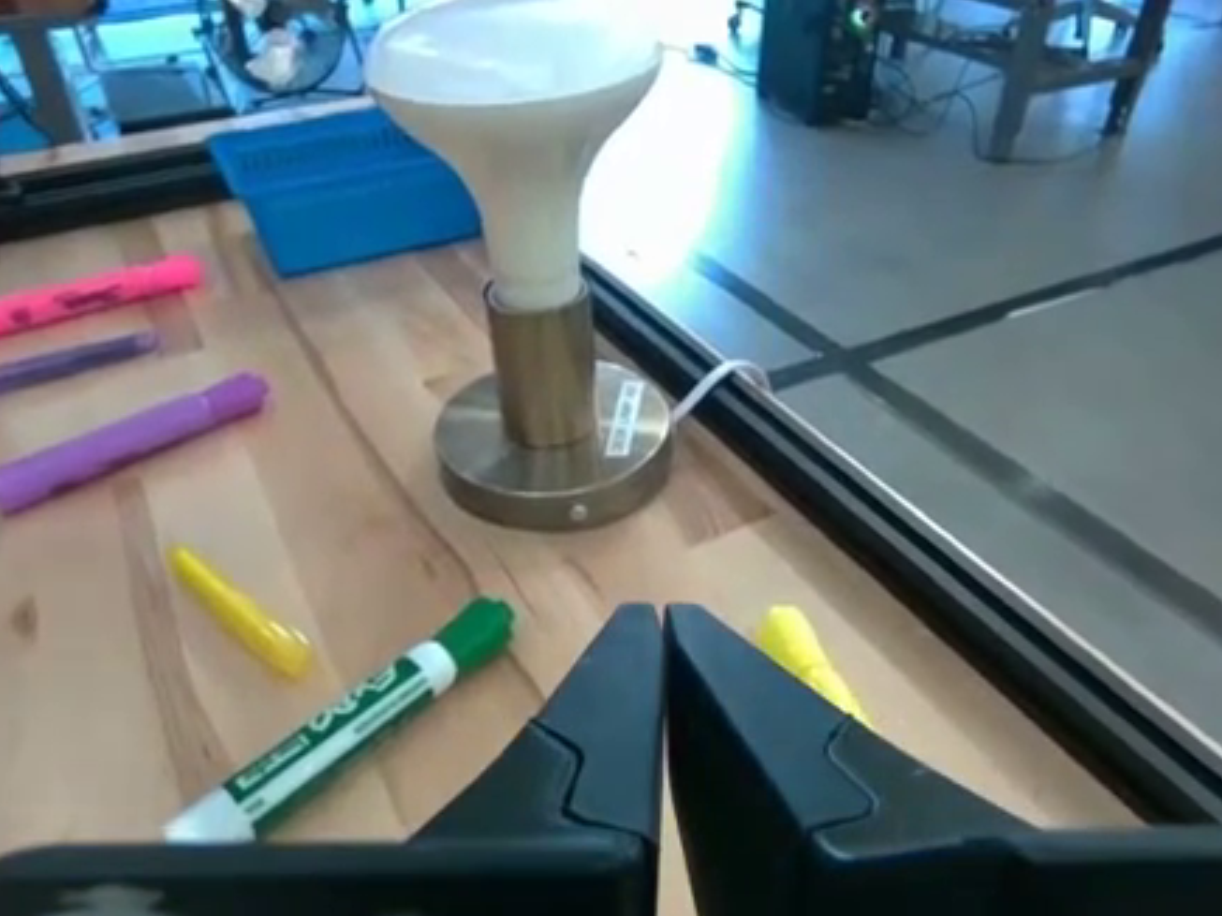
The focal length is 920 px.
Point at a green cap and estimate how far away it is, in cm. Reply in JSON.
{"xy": [476, 633], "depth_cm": 29.7}
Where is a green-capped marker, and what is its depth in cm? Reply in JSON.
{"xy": [271, 785], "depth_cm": 25.2}
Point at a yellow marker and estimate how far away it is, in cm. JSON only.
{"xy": [276, 644], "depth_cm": 30.2}
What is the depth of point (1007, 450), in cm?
182.1
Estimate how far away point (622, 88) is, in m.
0.269
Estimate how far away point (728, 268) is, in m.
2.469
